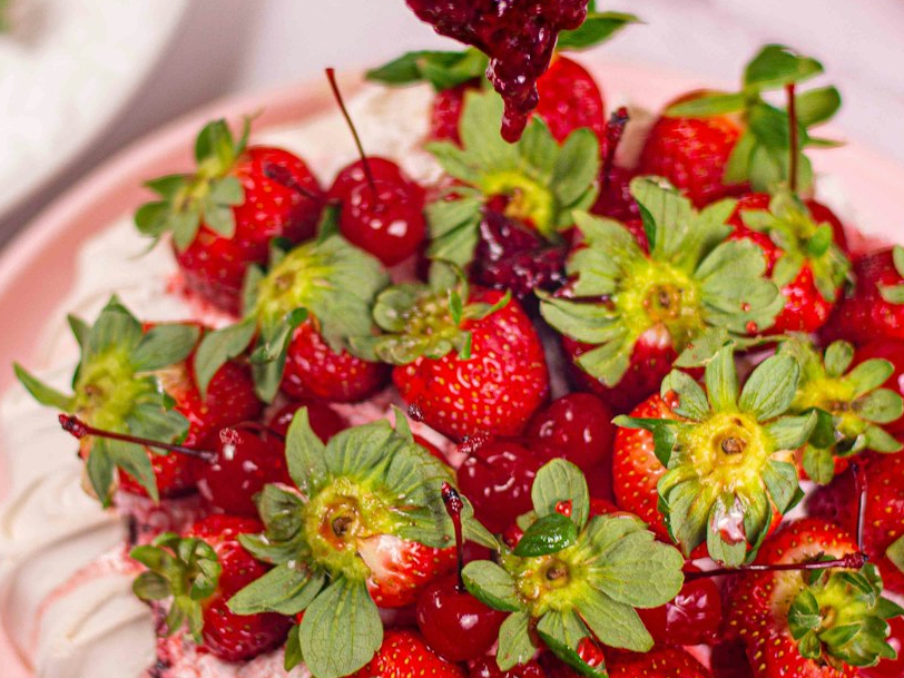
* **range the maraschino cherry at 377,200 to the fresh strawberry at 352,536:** 6.9 cm.
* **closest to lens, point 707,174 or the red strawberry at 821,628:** The red strawberry at 821,628.
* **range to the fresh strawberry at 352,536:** 37.0 cm.
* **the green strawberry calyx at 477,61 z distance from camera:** 42.1 cm.
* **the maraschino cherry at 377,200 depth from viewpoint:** 40.8 cm.
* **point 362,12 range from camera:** 56.9 cm.
